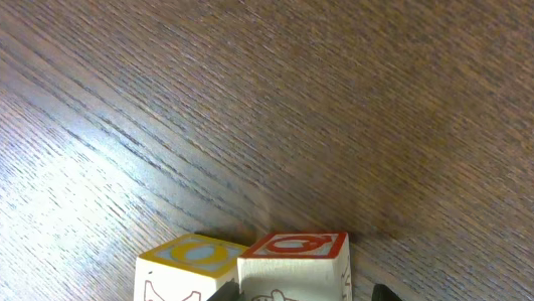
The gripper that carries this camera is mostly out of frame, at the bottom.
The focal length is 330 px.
<question>Ignoring left-right and up-down, how far ahead of the fingers along the gripper's pointing direction is the pale block at pixel 184,268?</question>
<answer>~0.4 in</answer>
<question>how much do i slide the jaws over and up or down so they're lined up on the pale block at pixel 184,268</question>
<answer>1.5 in left / 0.1 in up</answer>
